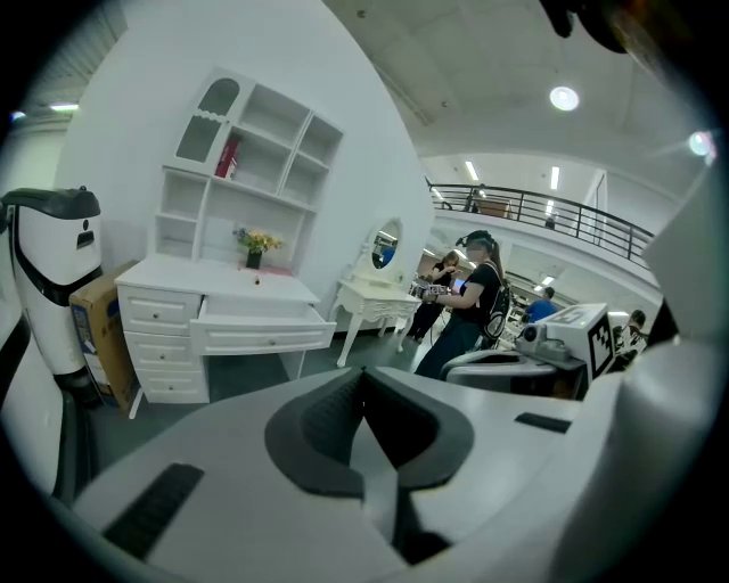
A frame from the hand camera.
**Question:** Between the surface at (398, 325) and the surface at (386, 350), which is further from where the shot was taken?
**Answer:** the surface at (398, 325)

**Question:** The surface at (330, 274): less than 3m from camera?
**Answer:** yes

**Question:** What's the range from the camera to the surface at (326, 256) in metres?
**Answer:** approximately 1.60m

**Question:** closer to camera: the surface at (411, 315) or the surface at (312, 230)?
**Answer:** the surface at (312, 230)

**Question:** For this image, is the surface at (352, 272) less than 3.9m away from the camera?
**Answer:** yes

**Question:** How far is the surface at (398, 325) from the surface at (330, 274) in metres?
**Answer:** approximately 1.71m

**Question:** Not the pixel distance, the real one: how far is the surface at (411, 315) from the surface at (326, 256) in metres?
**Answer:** approximately 1.28m

